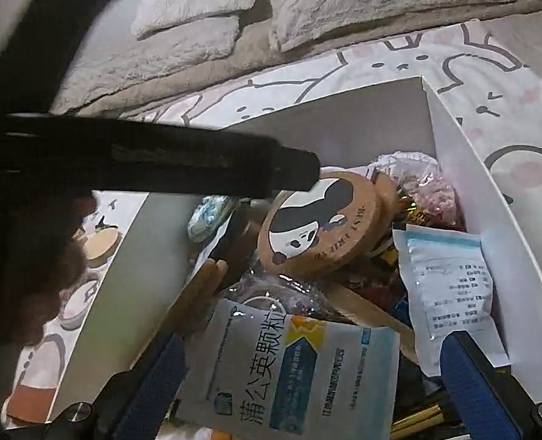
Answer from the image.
what depth is pixel x=484, y=46 at
Use a full sentence.
=> The camera is separated from pixel x=484, y=46 by 540 mm.
Judging by depth only, is pixel x=294, y=113 nearer to the viewer than pixel x=478, y=279? Reply YES or NO.
=> NO
Which sits closer to the camera, pixel x=331, y=362 or pixel x=513, y=15, in this frame? Use a full sentence.
=> Out of pixel x=331, y=362 and pixel x=513, y=15, closest to the camera is pixel x=331, y=362.
How much distance separates the camera from pixel x=197, y=399? Use a full sentence.
=> The estimated depth of pixel x=197, y=399 from the camera is 159 mm.
Tell me how far into the scene pixel x=254, y=102 sits, measured from the camera. Use a full sentence.
=> In camera coordinates, pixel x=254, y=102 has a depth of 693 mm.
